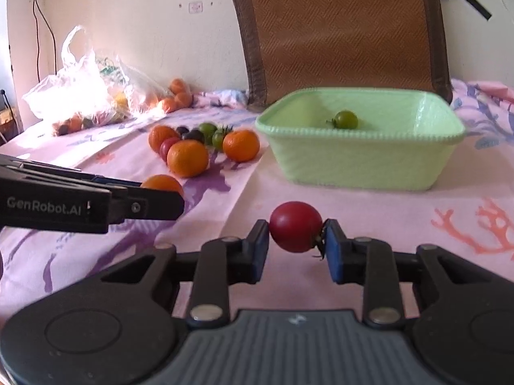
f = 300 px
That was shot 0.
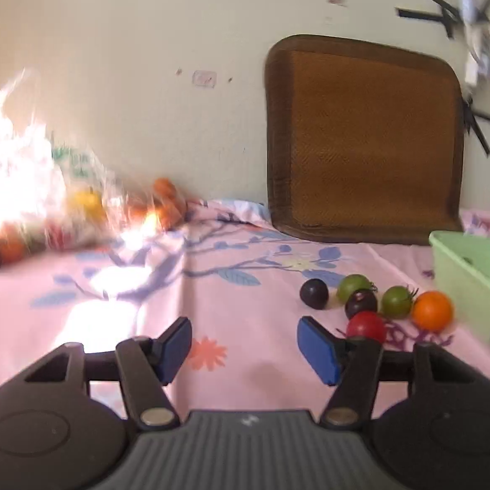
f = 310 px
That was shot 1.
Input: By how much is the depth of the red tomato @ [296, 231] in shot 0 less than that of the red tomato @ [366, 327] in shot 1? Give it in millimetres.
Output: 63
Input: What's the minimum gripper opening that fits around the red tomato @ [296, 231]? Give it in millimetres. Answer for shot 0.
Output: 24
